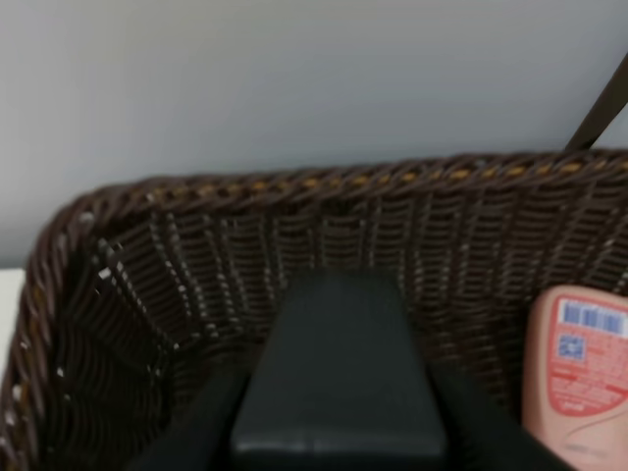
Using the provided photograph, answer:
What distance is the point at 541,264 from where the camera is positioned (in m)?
0.281

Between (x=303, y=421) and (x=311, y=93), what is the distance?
202 mm

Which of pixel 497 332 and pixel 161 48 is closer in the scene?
pixel 161 48

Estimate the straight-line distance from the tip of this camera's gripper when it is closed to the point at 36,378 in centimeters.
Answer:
11.3

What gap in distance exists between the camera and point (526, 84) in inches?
10.92

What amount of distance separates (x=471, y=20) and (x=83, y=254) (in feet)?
0.578

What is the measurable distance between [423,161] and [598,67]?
0.097 meters

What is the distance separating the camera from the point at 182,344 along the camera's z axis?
0.923 feet

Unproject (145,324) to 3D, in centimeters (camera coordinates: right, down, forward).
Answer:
(-7.6, 3.8, 26.2)

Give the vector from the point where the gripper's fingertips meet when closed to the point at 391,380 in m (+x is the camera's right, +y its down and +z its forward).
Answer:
(0.009, -0.006, -0.024)

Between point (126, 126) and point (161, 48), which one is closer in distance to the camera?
point (161, 48)

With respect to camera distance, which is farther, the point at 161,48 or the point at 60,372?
the point at 161,48

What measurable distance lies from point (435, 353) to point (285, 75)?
0.486ft

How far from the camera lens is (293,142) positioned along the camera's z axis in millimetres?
295

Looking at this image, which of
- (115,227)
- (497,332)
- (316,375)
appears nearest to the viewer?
(316,375)

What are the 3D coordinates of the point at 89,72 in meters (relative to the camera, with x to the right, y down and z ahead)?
(-0.093, -0.067, 0.244)

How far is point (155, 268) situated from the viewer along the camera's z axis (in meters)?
0.250

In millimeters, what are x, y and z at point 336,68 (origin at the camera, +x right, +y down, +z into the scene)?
(8, -73, 255)

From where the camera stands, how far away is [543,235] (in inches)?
10.58

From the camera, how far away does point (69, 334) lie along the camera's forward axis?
8.25 inches

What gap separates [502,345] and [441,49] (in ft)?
0.466

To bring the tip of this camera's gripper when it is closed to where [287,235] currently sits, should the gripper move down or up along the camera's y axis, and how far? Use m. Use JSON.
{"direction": "up", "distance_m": 0.032}

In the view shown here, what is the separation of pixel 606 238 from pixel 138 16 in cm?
22.1

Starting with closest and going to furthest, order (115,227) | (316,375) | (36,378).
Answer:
(316,375)
(36,378)
(115,227)

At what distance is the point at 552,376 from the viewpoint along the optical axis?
24.9 centimetres

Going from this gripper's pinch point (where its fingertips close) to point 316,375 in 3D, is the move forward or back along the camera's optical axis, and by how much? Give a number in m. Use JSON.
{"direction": "back", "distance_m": 0.023}

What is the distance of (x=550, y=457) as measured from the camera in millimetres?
85
